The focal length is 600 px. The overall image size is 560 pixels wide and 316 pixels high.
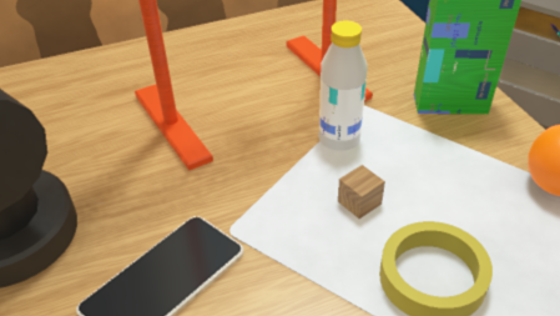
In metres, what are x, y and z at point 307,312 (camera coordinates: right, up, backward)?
(0.025, -0.138, -0.524)

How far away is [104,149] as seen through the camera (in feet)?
2.282

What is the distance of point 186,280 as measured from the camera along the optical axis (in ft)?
1.785

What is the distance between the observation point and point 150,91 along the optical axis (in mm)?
757

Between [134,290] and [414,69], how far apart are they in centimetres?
47.5

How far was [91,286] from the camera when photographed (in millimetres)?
552

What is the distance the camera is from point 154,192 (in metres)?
0.641

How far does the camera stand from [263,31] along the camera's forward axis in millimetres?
881

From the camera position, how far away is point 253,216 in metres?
0.610

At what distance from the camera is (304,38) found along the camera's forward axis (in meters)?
0.844

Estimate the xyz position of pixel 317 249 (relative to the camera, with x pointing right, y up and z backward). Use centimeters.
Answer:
(3.7, -8.9, -57.6)

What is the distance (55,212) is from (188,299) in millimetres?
158
